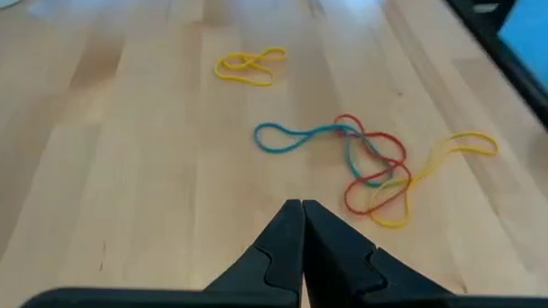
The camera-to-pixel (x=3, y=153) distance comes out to 315 mm.
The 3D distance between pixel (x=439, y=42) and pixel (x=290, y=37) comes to 176 mm.
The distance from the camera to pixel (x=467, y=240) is 273 mm.
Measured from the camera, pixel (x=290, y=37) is 438 mm away.
